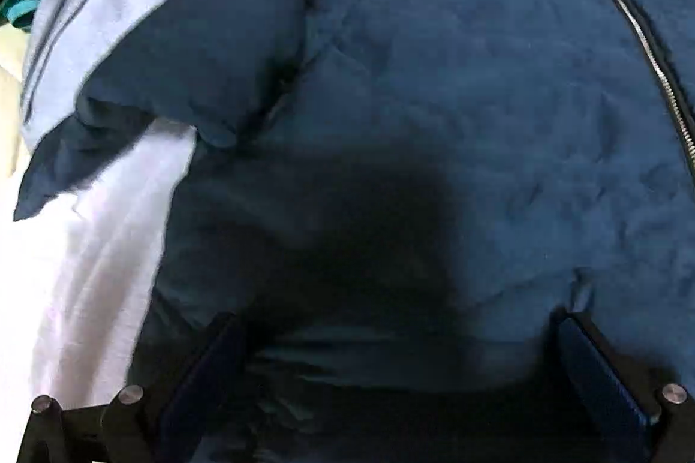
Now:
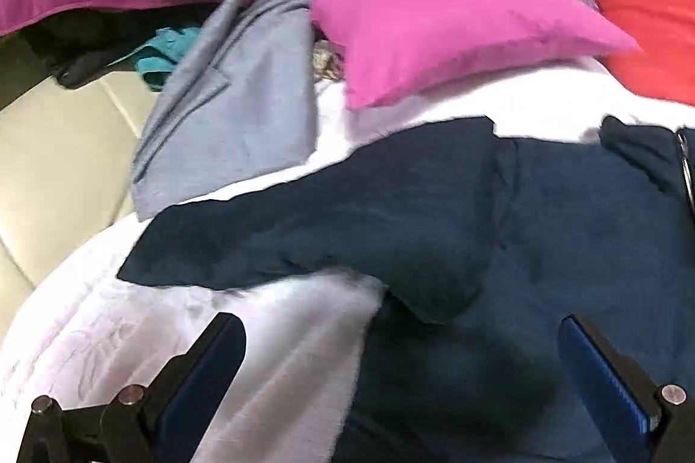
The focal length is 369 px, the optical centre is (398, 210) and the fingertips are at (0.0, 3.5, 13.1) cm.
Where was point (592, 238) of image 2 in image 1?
[466, 24]
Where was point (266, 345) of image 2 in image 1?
[99, 229]
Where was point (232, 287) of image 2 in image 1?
[78, 180]
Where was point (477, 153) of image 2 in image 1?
out of view
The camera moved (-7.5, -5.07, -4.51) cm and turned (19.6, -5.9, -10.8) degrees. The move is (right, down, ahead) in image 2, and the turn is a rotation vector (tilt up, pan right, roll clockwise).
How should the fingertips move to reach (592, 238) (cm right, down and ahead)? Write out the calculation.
In image 1: (466, 24)
Lens distortion: too large to triangulate
Depth ≈ 24.6 cm
Right of the camera ≈ 14.3 cm
Down from the camera ≈ 2.1 cm
Offset = (right, down, depth) − fingertips = (14.3, 2.1, 24.6) − (0.0, 3.5, 13.1) = (14.3, -1.4, 11.5) cm
Between the fingers? no
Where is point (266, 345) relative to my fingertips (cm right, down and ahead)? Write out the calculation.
In image 1: (99, 229)
Lens distortion: too large to triangulate
Depth ≈ 21.8 cm
Right of the camera ≈ -8.6 cm
Down from the camera ≈ 8.8 cm
Offset = (right, down, depth) − fingertips = (-8.6, 8.8, 21.8) − (0.0, 3.5, 13.1) = (-8.6, 5.3, 8.7) cm
Between the fingers? no
